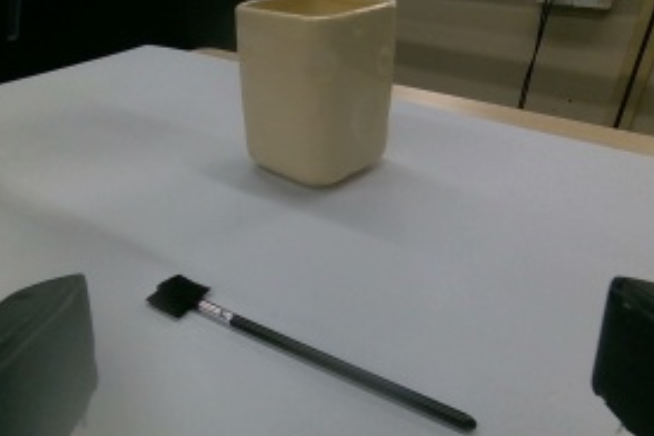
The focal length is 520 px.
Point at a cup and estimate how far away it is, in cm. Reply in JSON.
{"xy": [316, 34], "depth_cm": 28.9}
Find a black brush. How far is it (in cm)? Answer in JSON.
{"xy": [178, 297], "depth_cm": 26.1}
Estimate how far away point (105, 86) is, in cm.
56.0
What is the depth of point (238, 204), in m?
0.340
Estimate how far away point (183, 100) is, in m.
0.514
